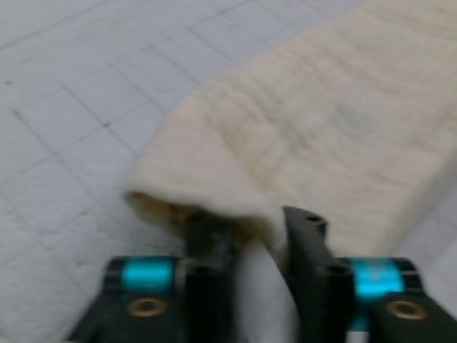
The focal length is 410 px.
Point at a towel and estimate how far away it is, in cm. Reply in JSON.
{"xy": [253, 144], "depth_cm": 10.5}
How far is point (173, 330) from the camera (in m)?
0.063
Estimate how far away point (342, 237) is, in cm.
10.2
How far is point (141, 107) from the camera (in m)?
0.147
